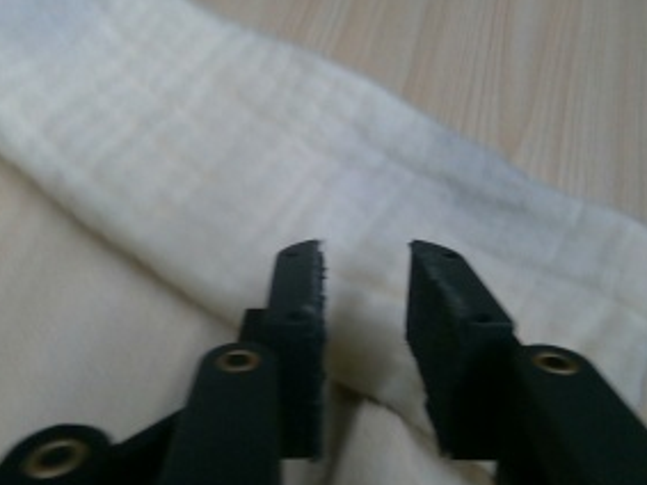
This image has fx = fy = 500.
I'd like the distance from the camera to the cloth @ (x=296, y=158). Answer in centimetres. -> around 15.5 cm
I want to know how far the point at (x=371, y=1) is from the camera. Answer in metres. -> around 0.191 m
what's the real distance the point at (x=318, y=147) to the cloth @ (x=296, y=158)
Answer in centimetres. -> around 0.9 cm
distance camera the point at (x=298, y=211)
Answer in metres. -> around 0.147 m
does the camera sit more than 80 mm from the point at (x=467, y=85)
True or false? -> true
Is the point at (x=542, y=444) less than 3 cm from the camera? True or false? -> false
